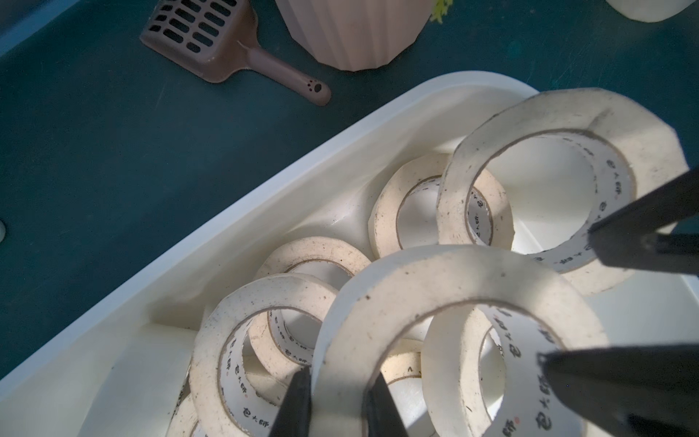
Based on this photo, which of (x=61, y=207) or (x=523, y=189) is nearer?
(x=523, y=189)

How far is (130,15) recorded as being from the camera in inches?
9.79

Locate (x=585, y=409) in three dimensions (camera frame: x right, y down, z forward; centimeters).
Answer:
(7.6, 5.4, 7.8)

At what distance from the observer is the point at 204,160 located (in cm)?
24.0

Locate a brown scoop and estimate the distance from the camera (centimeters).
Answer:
(212, 41), 21.9 centimeters

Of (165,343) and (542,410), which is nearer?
(542,410)

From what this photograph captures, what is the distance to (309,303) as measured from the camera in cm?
15.5

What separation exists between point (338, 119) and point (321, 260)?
0.14 m

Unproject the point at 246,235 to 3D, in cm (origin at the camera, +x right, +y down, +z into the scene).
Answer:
(-7.0, 0.4, 17.2)

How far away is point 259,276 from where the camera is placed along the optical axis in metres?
0.20

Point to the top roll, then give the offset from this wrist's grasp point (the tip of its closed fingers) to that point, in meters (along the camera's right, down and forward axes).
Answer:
[434,276], offset (0.028, -0.036, -0.018)

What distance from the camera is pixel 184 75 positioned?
0.25 metres

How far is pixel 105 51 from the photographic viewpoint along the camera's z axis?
9.69 inches

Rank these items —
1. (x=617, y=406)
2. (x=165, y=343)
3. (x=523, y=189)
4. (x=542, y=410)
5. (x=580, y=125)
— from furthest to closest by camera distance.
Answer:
1. (x=523, y=189)
2. (x=165, y=343)
3. (x=580, y=125)
4. (x=542, y=410)
5. (x=617, y=406)

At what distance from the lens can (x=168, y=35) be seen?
8.69 inches

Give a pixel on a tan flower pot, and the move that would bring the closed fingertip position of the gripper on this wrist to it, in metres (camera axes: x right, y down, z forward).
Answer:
[352, 34], offset (0.005, -0.192, 0.096)

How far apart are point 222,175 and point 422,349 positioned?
0.23 metres

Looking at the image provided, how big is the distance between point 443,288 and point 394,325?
0.02 metres

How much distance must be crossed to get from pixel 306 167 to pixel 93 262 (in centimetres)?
23.8

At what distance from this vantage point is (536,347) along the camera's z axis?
0.10 meters
